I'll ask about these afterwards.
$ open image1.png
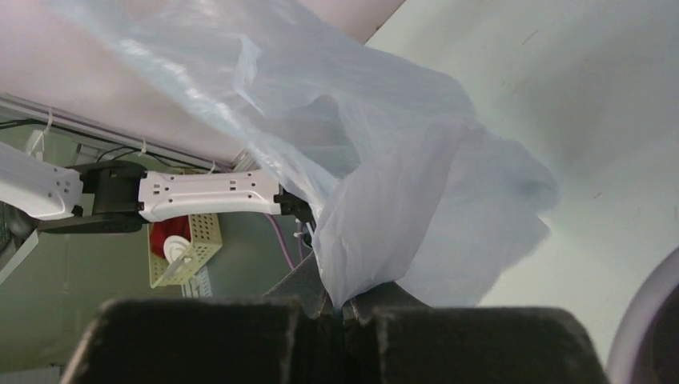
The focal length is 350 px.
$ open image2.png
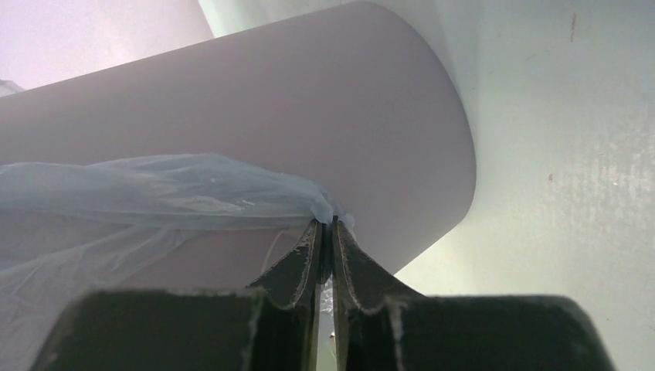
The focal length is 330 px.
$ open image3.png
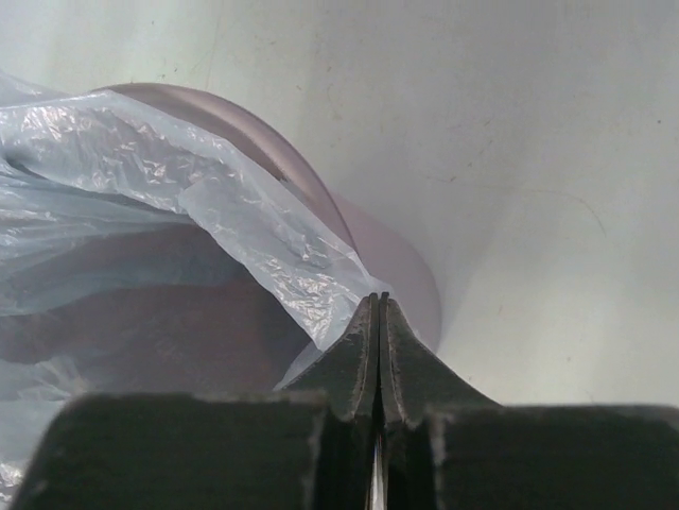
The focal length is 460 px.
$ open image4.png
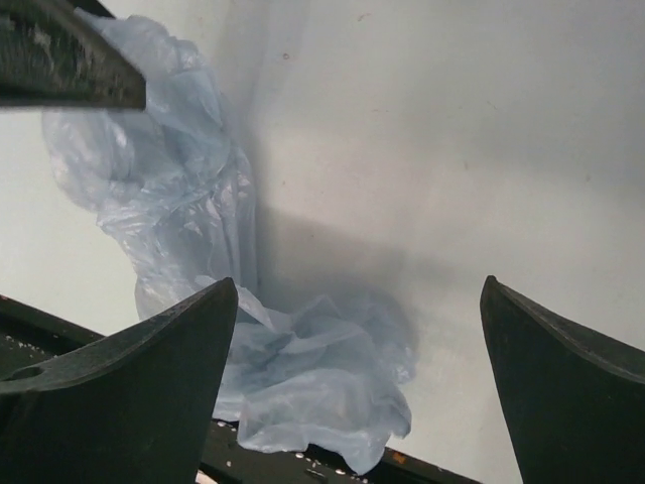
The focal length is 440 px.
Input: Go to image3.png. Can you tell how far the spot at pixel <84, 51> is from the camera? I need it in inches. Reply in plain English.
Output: Approximately 24.3 in.
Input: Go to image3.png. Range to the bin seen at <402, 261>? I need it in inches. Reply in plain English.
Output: 17.1 in or so.
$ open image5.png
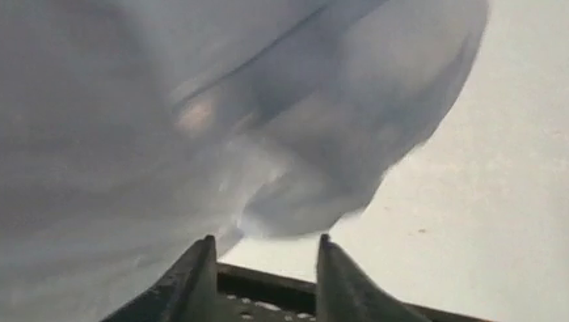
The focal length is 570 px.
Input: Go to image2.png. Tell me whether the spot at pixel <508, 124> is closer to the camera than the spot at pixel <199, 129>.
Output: Nope.
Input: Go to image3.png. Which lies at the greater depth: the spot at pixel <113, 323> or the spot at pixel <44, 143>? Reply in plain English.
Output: The spot at pixel <113, 323> is further.
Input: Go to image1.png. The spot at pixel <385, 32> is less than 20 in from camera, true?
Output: Nope.
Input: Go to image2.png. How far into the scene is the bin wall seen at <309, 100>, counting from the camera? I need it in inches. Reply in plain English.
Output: Depth: 5.9 in.
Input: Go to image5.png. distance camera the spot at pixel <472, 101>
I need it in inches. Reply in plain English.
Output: That's 11.1 in.
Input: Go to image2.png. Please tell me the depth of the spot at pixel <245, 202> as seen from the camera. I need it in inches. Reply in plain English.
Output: The depth is 5.2 in.
